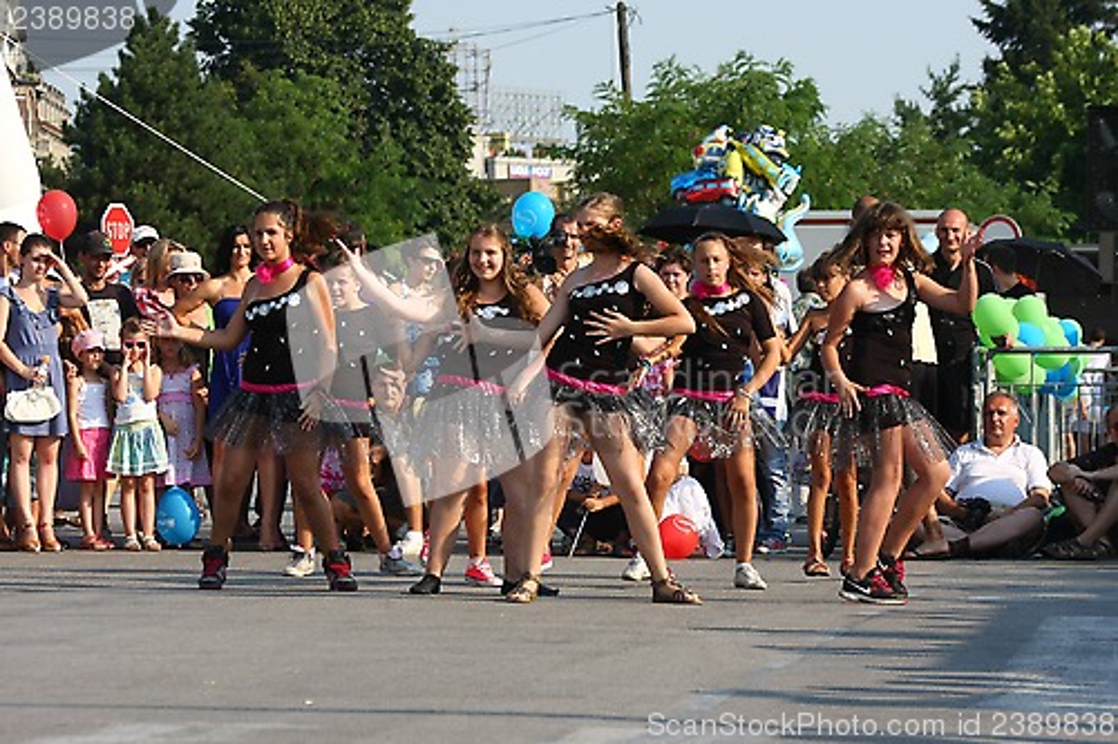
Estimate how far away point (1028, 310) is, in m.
20.766
